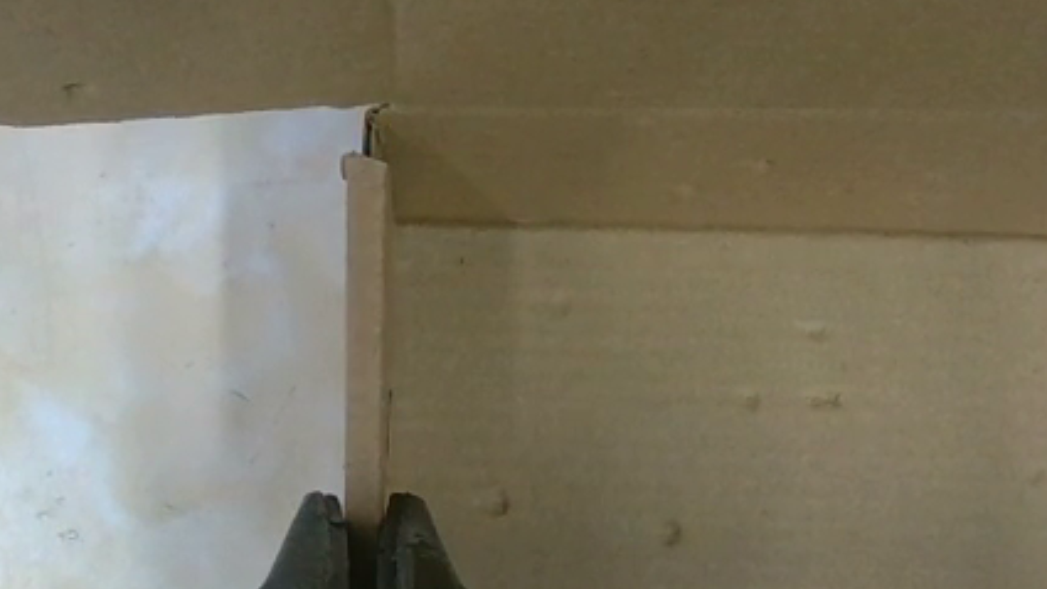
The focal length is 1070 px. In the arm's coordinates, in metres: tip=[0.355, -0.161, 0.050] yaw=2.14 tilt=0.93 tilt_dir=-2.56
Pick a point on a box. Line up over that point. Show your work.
Box: pixel (870, 178)
Spot straight below the gripper: (372, 512)
Offset right in the picture ≈ 0.072 m
Offset up in the picture ≈ 0.049 m
Picture right, in the arm's axes = (cos(yaw), sin(yaw)) = (cos(2.14), sin(2.14)) = (-0.539, 0.842)
Picture up, in the arm's axes = (-sin(yaw), cos(yaw)) = (-0.842, -0.539)
Move = offset right × picture right + offset up × picture up = 0.072 × (-0.539, 0.842) + 0.049 × (-0.842, -0.539) = (-0.080, 0.034) m
New position = tip + move = (0.355, -0.161) + (-0.080, 0.034) = (0.275, -0.127) m
Distance to move = √((-0.080)² + 0.034²) = 0.087 m
Already lined up (within 0.02 m)? 0.087 ≥ 0.02, so no
